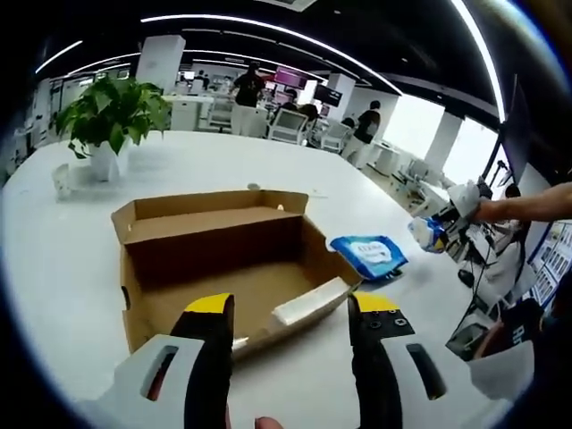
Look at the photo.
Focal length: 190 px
Guess how far the point at (444, 247) is from the lens.
34.8 cm
depth check: the point at (192, 210) vs the point at (243, 306), which is farther
The point at (192, 210)
From this vantage point, how far off is the point at (276, 116)?
241.2 cm
